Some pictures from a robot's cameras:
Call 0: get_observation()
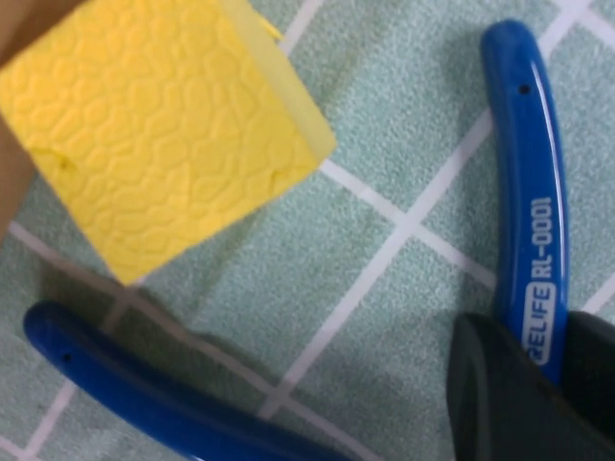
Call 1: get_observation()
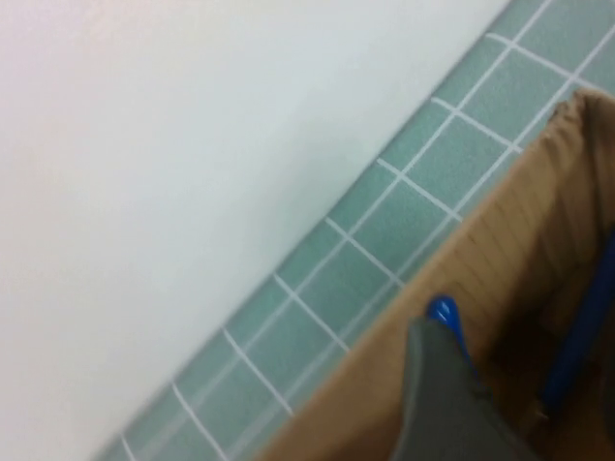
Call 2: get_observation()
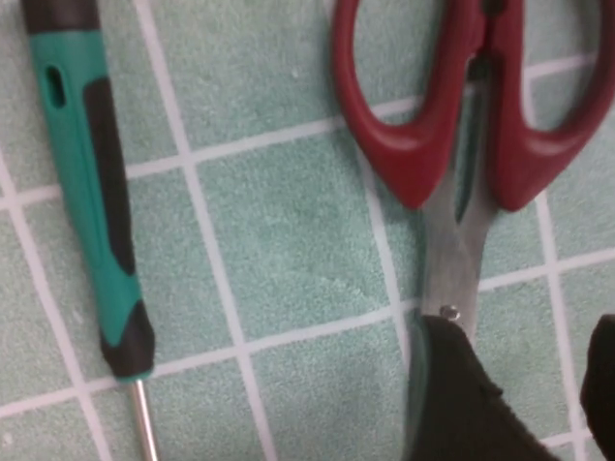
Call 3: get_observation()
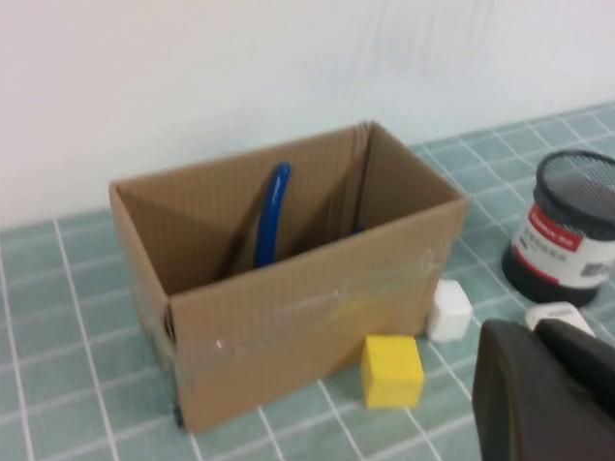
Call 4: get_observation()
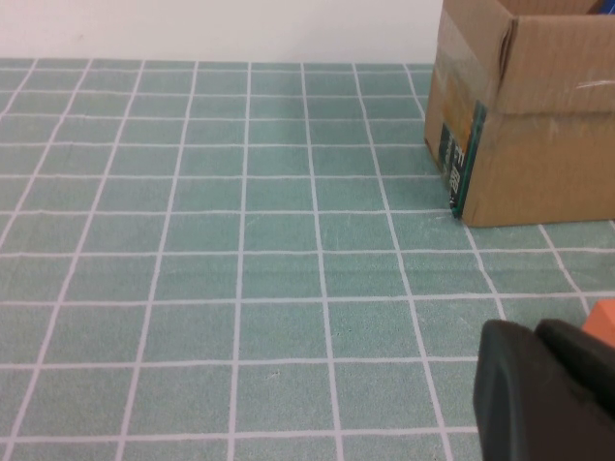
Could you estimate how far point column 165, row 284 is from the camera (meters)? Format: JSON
{"answer_m": 0.339}
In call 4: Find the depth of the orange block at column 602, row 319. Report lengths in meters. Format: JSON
{"answer_m": 0.275}
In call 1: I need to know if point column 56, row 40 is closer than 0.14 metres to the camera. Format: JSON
{"answer": false}
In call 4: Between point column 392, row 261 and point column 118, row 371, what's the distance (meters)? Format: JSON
{"answer_m": 0.168}
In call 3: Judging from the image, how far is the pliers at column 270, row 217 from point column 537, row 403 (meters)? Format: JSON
{"answer_m": 0.338}
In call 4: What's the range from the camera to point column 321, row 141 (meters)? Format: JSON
{"answer_m": 0.464}
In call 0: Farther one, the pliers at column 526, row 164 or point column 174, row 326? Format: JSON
{"answer": "point column 174, row 326"}
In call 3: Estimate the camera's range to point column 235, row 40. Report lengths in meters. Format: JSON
{"answer_m": 0.506}
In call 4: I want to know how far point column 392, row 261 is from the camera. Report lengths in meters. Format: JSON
{"answer_m": 0.359}
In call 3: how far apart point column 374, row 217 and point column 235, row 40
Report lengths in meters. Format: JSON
{"answer_m": 0.196}
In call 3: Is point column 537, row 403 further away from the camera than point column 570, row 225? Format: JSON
{"answer": false}
